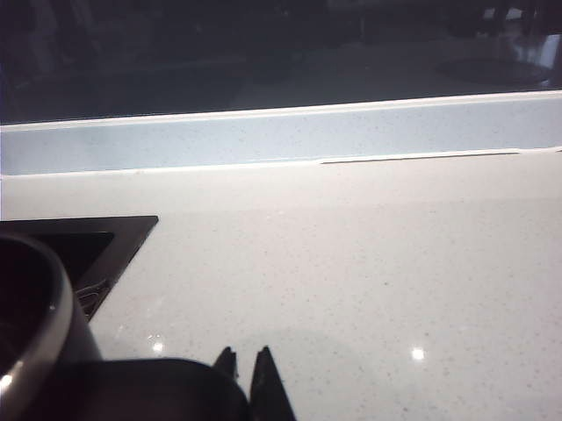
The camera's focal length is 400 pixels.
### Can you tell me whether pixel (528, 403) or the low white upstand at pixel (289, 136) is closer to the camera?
pixel (528, 403)

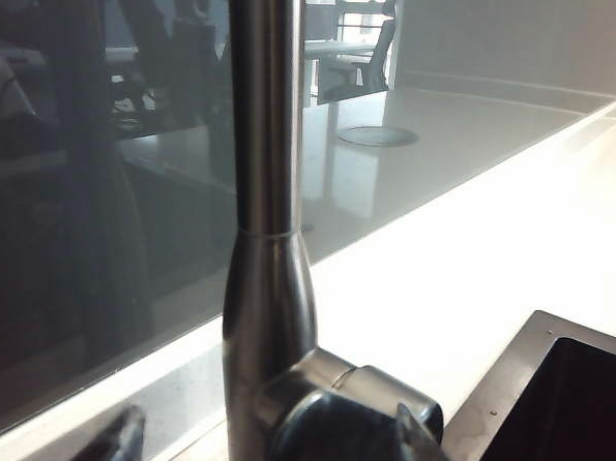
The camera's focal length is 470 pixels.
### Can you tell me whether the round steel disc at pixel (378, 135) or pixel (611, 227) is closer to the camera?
round steel disc at pixel (378, 135)

